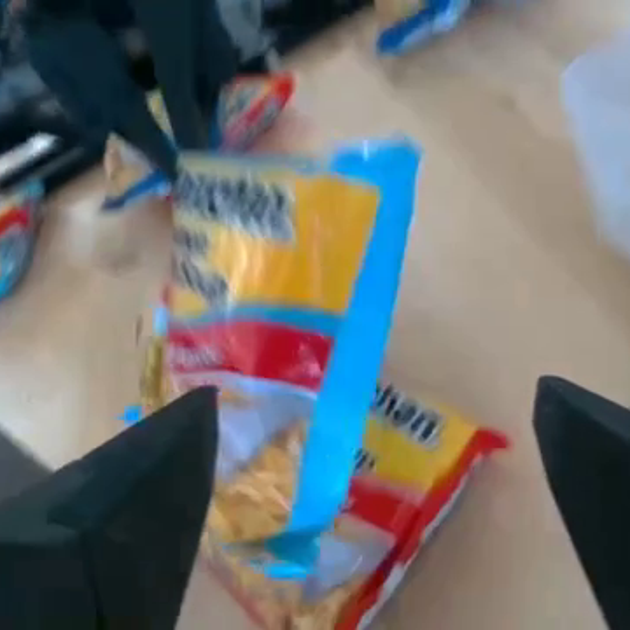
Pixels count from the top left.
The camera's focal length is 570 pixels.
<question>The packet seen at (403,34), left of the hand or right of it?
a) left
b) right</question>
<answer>b</answer>
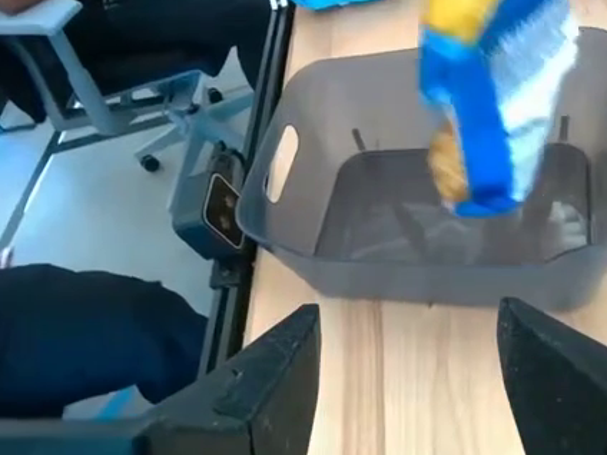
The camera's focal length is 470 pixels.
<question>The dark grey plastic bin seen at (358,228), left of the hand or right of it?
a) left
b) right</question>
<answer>a</answer>
